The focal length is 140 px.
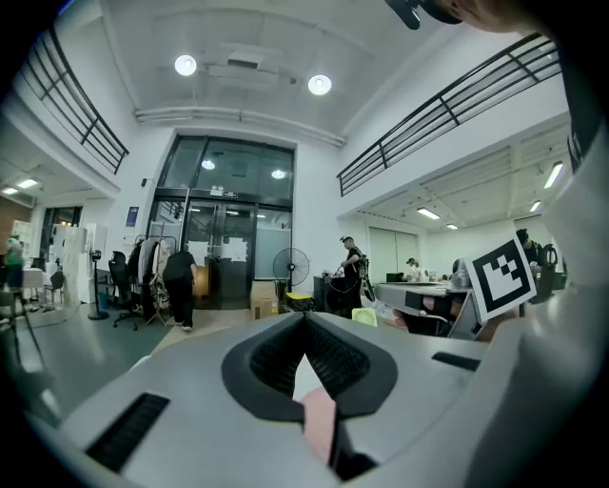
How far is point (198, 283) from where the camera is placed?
2895 mm

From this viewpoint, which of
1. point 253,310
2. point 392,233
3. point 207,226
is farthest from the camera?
point 392,233

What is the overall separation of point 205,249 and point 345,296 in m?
3.371

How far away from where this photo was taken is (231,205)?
3.380 meters

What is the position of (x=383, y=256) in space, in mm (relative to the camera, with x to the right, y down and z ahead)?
(2900, 543, 4849)

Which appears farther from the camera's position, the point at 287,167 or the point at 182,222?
the point at 287,167

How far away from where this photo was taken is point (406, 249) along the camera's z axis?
549.9 centimetres

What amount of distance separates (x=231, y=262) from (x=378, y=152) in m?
4.355

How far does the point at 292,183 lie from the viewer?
412.6 cm

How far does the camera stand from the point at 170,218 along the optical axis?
9.292 ft

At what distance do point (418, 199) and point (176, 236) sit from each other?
6046 millimetres

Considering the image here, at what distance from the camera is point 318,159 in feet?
13.792

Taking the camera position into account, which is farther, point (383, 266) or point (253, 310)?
point (383, 266)

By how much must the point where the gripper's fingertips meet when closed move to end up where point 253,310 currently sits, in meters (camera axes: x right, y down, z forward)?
(-0.952, 1.224, 2.362)

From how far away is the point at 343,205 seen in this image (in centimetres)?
386.5

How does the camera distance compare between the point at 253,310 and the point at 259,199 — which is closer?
the point at 253,310

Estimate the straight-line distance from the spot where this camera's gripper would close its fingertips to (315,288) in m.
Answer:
3.266

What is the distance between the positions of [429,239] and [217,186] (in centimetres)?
894.2

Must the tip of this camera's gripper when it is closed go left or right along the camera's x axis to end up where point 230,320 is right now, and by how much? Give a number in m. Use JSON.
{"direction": "left", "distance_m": 1.472}

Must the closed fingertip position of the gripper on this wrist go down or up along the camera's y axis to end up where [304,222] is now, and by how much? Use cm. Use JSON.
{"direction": "up", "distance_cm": 56.7}

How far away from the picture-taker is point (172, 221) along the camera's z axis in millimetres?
2838

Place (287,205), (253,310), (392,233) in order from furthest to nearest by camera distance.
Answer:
(392,233) > (287,205) > (253,310)

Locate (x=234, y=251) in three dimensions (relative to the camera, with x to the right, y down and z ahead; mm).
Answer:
(-1682, 223, 3292)

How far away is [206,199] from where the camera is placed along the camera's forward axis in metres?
3.154

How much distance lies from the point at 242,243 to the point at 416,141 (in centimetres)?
434.7

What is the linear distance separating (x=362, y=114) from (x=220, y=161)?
4.264 m

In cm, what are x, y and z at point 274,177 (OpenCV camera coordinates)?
(-86.7, -188.1, 398.2)
